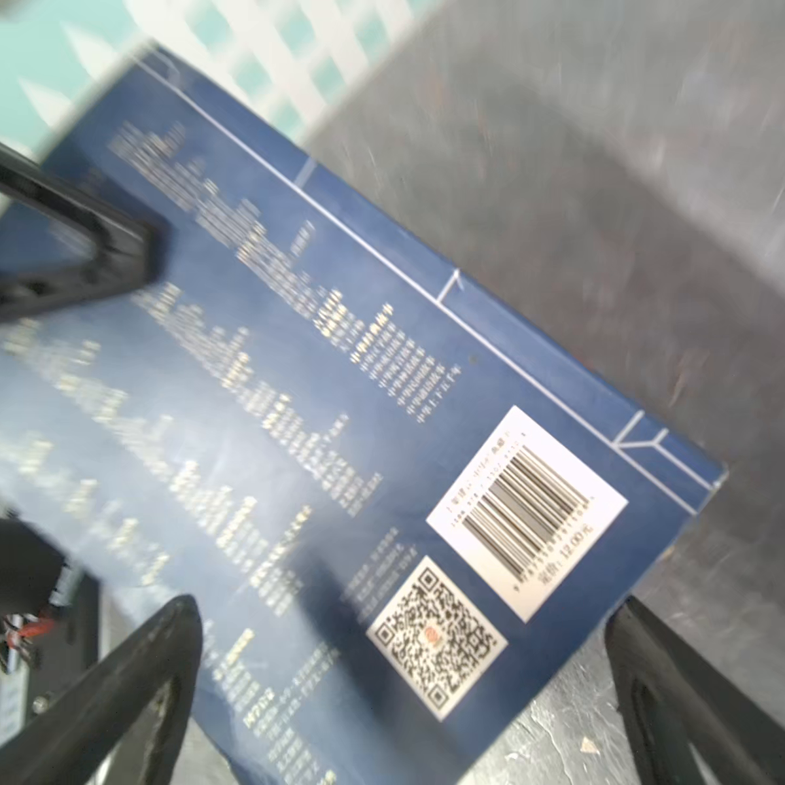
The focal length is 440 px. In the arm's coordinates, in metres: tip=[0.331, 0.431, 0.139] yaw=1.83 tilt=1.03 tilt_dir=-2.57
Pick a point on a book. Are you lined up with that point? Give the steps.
Book: pixel (331, 408)
Where the gripper would land if lowered vertically: (417, 629)
Gap right in the image ≈ -0.015 m
Gap up in the image ≈ 0.046 m
Image right, in the arm's axes = (cos(yaw), sin(yaw)) = (cos(1.83), sin(1.83)) = (-0.256, 0.967)
Image up, in the arm's axes = (-sin(yaw), cos(yaw)) = (-0.967, -0.256)
Move = gap right × image right + gap up × image up = -0.015 × (-0.256, 0.967) + 0.046 × (-0.967, -0.256) = (-0.041, -0.026) m
Goal = tip + move = (0.331, 0.431) + (-0.041, -0.026) = (0.290, 0.405) m
Length of the move = √((-0.041)² + (-0.026)²) = 0.049 m
Lined up (within 0.02 m)? 0.049 ≥ 0.02, so no
